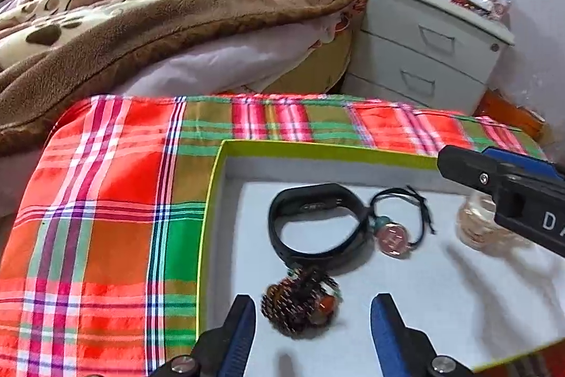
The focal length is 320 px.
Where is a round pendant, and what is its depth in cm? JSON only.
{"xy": [392, 239], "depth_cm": 19.7}
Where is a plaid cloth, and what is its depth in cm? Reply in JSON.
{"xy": [95, 288], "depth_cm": 14.8}
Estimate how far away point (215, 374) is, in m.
0.08
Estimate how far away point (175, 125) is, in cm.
23.3
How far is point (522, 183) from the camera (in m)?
0.10
